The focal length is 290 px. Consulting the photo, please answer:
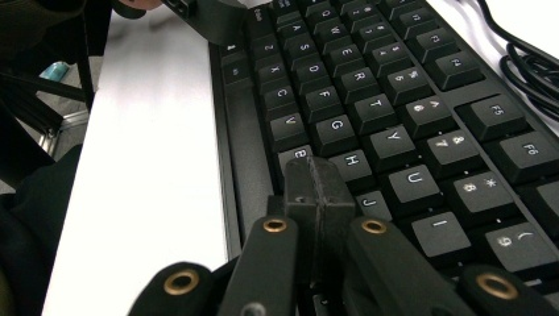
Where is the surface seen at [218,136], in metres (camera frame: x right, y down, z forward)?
(-0.030, -0.011, 0.143)

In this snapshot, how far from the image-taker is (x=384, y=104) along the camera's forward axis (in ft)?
0.41

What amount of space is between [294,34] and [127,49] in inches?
5.74

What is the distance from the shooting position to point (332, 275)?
0.249 feet

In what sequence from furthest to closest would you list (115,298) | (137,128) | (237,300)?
(137,128) > (115,298) > (237,300)

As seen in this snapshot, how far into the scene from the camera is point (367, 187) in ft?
0.36

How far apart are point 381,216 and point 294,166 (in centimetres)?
3.7

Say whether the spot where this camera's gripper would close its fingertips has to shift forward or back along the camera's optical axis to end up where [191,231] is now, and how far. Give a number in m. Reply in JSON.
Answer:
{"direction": "forward", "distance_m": 0.020}

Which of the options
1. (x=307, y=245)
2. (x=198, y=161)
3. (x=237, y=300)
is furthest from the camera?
(x=198, y=161)

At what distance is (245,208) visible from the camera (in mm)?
116

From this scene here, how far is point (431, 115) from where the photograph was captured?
0.380ft

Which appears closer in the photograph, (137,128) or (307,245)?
(307,245)

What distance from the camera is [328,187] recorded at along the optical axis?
7.6 cm

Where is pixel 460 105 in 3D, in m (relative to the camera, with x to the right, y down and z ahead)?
(0.076, -0.022, 0.120)

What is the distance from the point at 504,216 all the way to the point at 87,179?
0.646ft

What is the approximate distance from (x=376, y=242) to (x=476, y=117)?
8.3cm

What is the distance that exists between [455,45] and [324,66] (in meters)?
0.06

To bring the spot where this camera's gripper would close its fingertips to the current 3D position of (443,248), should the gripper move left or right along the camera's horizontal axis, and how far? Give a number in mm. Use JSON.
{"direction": "right", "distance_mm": 43}

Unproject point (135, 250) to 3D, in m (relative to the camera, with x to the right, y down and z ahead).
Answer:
(-0.067, 0.043, 0.133)

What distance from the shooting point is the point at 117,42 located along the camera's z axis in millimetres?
236

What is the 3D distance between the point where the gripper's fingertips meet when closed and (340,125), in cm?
2.9

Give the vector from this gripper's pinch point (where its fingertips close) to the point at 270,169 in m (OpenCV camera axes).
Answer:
(-0.012, -0.002, 0.012)

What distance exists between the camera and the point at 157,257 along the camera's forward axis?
0.13m

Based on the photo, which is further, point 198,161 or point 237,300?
point 198,161

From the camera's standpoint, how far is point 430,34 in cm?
13.9

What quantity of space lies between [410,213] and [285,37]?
0.388 feet

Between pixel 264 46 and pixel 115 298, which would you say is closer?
pixel 115 298
